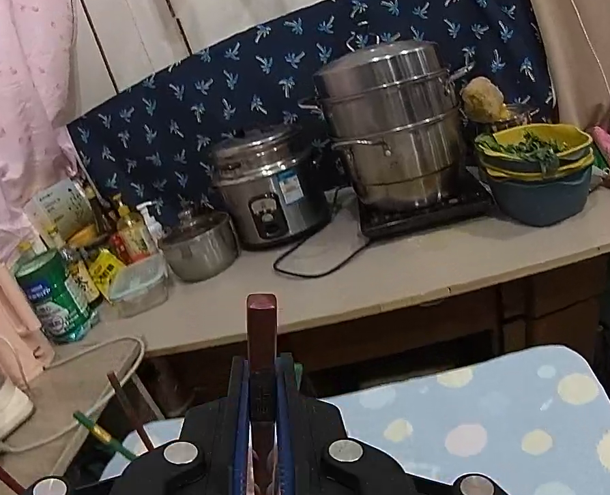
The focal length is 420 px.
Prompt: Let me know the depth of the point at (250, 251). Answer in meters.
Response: Approx. 1.039 meters.

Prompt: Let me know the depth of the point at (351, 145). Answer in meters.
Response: Approx. 0.822 meters.

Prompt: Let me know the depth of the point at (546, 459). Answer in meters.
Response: Approx. 0.344 meters.

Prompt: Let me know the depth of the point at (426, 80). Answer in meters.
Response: Approx. 0.733 meters.

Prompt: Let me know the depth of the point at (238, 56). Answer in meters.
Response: Approx. 1.070 meters.

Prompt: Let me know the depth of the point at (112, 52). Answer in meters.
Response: Approx. 1.182 meters.

